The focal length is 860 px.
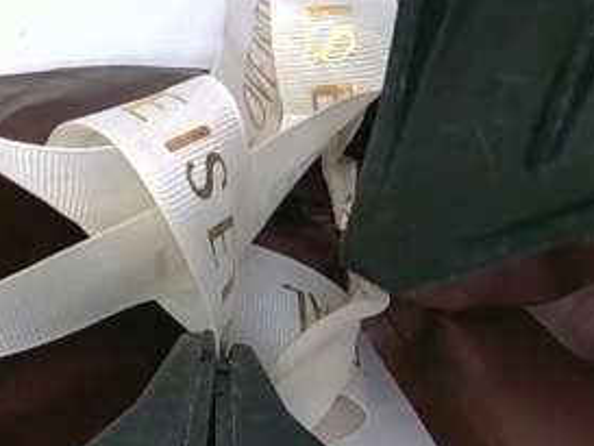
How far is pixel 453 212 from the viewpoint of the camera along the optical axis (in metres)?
0.126

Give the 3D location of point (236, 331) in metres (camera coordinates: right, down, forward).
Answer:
(-0.011, 0.020, 0.153)

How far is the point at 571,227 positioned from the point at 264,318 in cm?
6.3

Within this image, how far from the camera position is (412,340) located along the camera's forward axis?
198 mm

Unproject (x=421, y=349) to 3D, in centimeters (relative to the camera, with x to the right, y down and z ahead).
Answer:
(2.8, 2.9, 19.6)

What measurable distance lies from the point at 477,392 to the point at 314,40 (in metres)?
0.083

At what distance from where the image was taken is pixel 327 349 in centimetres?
17.2

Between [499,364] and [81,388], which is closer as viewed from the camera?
[81,388]

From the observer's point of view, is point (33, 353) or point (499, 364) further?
point (499, 364)

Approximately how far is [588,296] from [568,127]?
10.7 centimetres

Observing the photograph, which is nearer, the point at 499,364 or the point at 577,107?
the point at 577,107

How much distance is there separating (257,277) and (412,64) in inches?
2.25

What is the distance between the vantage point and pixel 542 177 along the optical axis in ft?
0.385

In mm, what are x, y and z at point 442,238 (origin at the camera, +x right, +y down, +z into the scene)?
(21, 2, 129)

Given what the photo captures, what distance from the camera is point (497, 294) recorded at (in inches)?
7.76

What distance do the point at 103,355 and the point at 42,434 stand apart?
0.019m

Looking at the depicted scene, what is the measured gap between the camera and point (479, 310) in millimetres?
199

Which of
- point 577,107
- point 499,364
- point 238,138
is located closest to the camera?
point 577,107

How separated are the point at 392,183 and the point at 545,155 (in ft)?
0.076

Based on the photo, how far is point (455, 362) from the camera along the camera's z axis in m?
0.190

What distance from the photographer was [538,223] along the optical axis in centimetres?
12.0

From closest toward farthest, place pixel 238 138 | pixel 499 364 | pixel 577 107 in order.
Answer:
1. pixel 577 107
2. pixel 238 138
3. pixel 499 364

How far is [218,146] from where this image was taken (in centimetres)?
14.6
